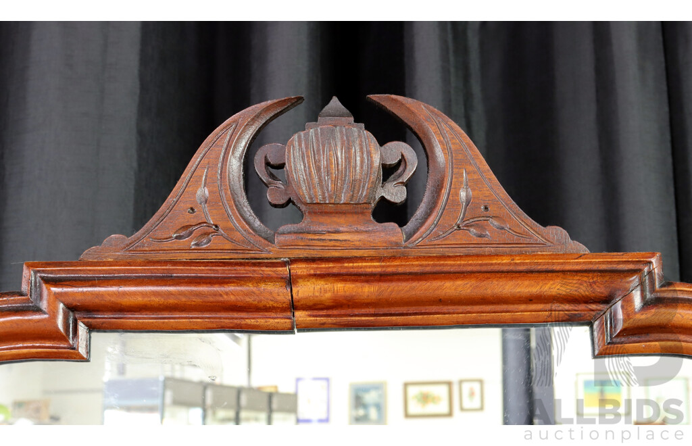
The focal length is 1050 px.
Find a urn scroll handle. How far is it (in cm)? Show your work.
Location: (268, 176)
Endpoints: (267, 144), (280, 207)
Span in the image = sqrt((280 - 267)^2 + (207 - 144)^2) = 64 px
True span ≈ 7.4 cm
Depth = focal length * true span / span in the image = 1050 * 7.4 / 64 = 121.4 cm
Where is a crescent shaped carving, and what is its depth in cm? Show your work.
Location: (207, 200)
Endpoints: (115, 258), (300, 96)
Span in the image = sqrt((300 - 115)^2 + (258 - 96)^2) = 246 px
True span ≈ 28.4 cm
Depth = focal length * true span / span in the image = 1050 * 28.4 / 246 = 121.2 cm
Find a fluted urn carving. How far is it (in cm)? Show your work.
Location: (336, 180)
Endpoints: (255, 162), (405, 197)
Span in the image = sqrt((405 - 255)^2 + (197 - 162)^2) = 154 px
True span ≈ 17.6 cm
Depth = focal length * true span / span in the image = 1050 * 17.6 / 154 = 120.0 cm
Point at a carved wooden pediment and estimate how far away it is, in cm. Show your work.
Location: (338, 195)
Endpoints: (82, 257), (583, 246)
Span in the image = sqrt((583 - 82)^2 + (257 - 246)^2) = 501 px
True span ≈ 57.6 cm
Depth = focal length * true span / span in the image = 1050 * 57.6 / 501 = 120.7 cm
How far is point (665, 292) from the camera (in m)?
1.150
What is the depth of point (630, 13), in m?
1.600
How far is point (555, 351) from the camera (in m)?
1.172
